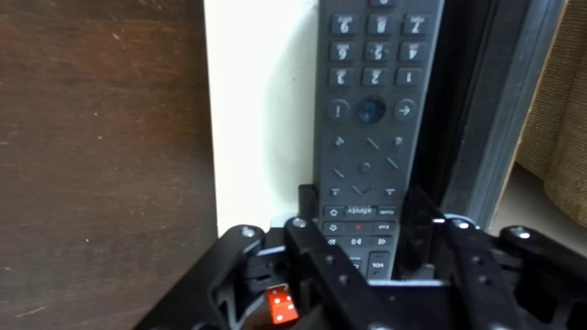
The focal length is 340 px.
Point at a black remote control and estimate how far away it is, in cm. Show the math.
Pixel: (371, 115)
Edges: (314, 135), (416, 140)
Span in pixels = √((416 − 314)² + (140 − 135)²) = 102 px
True span ≈ 4.4 cm
Distance = focal length × true span / span in pixels = 340 × 4.4 / 102 = 14.7 cm
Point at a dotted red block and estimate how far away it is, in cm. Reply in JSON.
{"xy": [281, 306], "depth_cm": 19.5}
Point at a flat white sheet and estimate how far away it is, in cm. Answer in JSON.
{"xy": [248, 137], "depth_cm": 15.8}
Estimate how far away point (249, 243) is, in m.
0.111
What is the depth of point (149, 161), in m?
0.153
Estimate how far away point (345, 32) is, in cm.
12.6
